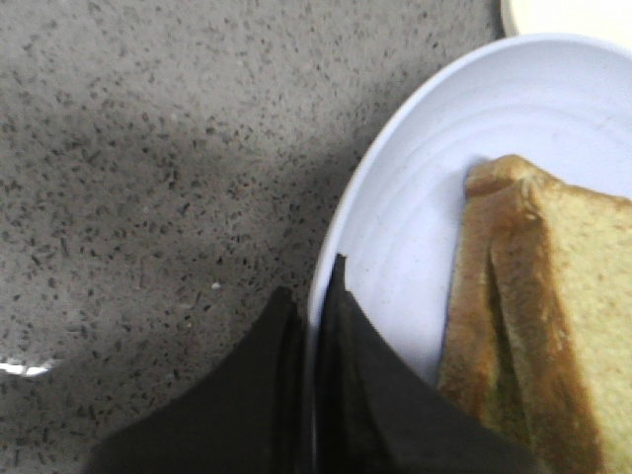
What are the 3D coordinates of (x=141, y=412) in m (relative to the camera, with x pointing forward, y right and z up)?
(0.141, -0.050, -0.057)

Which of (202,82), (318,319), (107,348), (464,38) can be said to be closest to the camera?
(318,319)

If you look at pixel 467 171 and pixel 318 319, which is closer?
pixel 318 319

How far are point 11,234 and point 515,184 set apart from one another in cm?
15.3

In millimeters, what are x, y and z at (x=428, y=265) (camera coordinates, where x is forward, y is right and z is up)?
(170, 39, -17)

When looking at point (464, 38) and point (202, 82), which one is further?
point (464, 38)

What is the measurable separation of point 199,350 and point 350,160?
0.264 ft

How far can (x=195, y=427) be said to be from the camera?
6.0 centimetres

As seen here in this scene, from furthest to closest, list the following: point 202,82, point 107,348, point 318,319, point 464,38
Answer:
point 464,38, point 202,82, point 107,348, point 318,319

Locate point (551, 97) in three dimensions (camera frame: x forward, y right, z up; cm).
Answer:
(18.3, 8.8, 4.4)

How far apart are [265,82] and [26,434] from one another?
126 millimetres

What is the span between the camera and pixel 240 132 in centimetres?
16.2

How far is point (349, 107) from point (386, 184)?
0.035m

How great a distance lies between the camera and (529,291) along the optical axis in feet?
0.472

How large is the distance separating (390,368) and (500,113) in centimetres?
13.0

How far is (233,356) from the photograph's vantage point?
0.083m

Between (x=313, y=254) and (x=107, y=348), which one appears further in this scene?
(x=313, y=254)

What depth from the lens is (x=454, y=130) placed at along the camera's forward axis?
173 millimetres

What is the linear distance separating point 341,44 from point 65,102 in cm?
9.4

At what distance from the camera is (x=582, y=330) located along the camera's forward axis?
0.447 ft

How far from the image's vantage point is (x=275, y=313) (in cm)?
10.3

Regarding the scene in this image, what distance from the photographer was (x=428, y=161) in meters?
0.170

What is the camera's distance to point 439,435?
6.2cm
